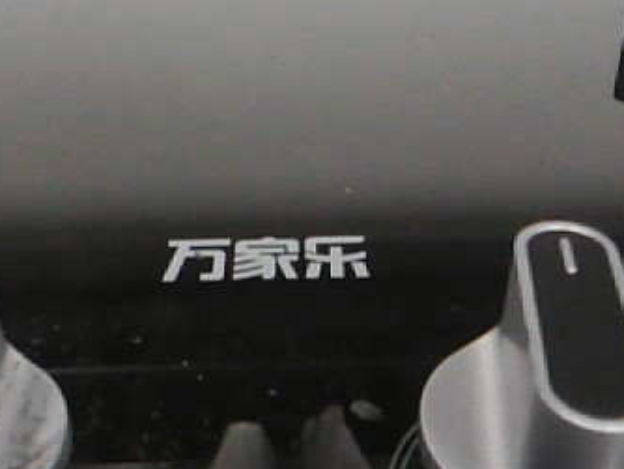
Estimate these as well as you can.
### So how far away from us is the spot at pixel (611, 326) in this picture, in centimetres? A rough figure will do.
About 13 centimetres.

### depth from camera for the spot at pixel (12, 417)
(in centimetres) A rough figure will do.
About 15 centimetres.

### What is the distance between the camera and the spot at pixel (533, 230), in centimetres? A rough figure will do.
About 15 centimetres.

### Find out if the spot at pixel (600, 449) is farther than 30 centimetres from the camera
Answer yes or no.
No.

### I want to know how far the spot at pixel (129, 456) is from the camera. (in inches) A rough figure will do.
About 7 inches.

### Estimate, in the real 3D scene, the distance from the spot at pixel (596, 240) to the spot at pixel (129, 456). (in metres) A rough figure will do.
About 0.09 metres.

